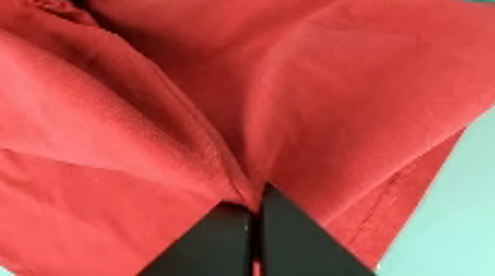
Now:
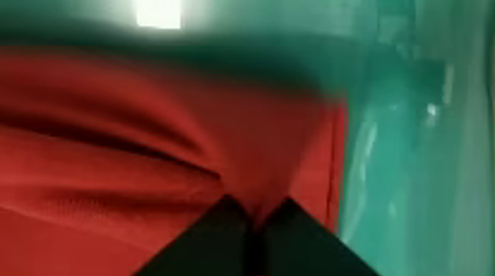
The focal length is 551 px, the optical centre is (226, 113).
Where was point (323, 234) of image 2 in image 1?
on the gripper
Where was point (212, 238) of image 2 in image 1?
on the gripper
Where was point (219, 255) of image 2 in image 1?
on the gripper
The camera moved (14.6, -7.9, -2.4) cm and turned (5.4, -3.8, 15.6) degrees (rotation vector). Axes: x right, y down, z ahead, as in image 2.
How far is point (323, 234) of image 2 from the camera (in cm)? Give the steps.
Match in image 1: it moves with the camera, so can't triangulate
Depth by eye ≈ 12.6 cm
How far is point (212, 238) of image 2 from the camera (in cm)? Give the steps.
Match in image 1: it moves with the camera, so can't triangulate
Depth by eye ≈ 12.3 cm
